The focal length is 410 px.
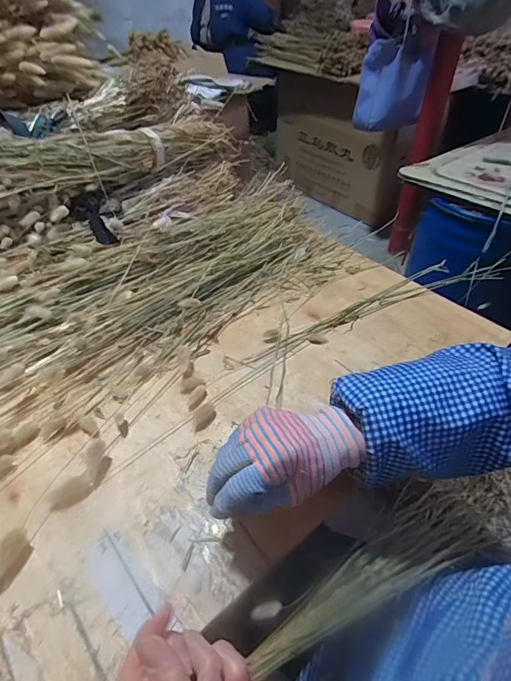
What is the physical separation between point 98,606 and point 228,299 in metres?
0.411

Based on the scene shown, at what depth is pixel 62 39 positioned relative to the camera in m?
0.732

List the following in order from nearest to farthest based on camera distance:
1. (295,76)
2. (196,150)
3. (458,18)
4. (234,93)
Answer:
1. (196,150)
2. (458,18)
3. (234,93)
4. (295,76)

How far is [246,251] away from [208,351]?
0.665ft

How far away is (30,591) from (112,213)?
535mm

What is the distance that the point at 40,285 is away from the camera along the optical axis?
0.567 m

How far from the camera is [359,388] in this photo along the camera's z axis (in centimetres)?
36.1

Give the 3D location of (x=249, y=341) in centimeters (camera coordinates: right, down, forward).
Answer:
(-0.8, 0.2, 56.2)

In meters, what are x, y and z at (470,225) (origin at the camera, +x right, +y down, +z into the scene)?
(0.541, -0.288, 1.025)

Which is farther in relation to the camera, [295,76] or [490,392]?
[295,76]

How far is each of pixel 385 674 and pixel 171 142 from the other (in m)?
0.817

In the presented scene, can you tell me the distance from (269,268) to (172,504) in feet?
1.315

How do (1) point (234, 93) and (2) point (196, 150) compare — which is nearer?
(2) point (196, 150)

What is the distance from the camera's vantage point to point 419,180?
113.0 centimetres

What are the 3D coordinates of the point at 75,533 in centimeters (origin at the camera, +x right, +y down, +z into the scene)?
(-16.9, 18.2, 38.0)

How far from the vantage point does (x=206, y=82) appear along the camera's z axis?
4.619 feet

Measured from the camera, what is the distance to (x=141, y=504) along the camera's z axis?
1.307 feet

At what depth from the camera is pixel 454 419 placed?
1.156 ft

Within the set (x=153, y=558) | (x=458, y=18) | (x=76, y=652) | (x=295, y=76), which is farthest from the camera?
(x=295, y=76)

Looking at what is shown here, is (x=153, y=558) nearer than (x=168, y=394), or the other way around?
(x=153, y=558)

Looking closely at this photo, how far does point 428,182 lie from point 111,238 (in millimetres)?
884

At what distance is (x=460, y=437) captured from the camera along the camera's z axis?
0.356m

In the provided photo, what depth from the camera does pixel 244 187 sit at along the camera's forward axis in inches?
34.99
